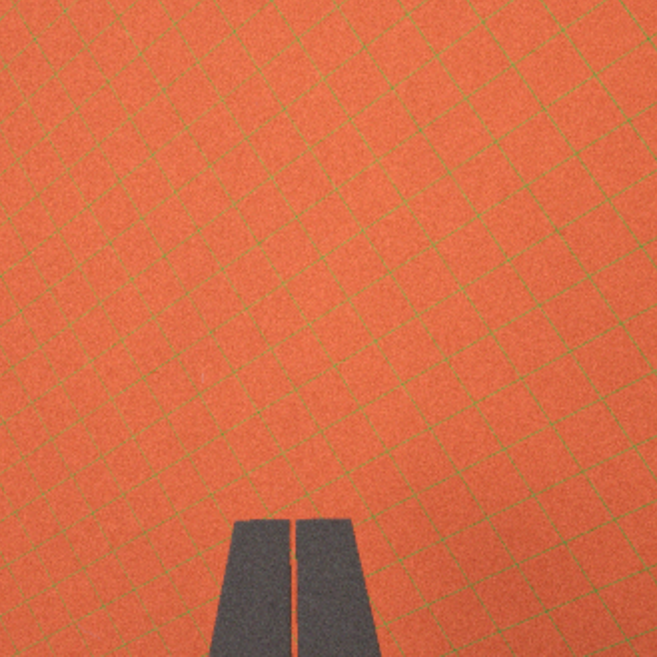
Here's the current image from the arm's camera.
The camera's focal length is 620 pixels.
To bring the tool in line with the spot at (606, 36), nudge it right.
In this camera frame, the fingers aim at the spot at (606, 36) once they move up.
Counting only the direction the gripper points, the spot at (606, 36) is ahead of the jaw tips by 2.7in.
